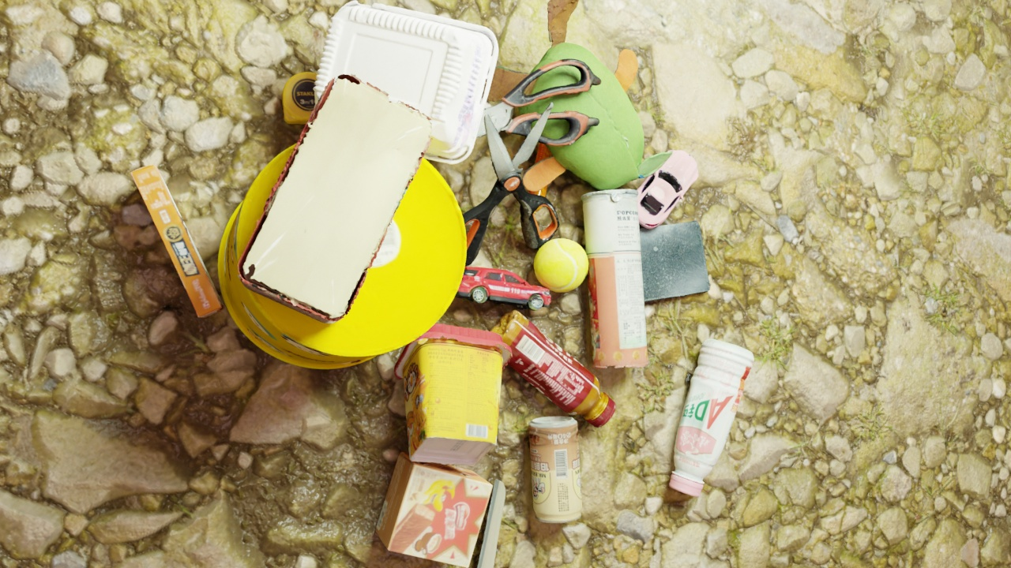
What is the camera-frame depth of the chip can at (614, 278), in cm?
89.0
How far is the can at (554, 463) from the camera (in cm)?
86.0
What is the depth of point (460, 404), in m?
0.721
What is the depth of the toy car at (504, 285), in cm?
85.1
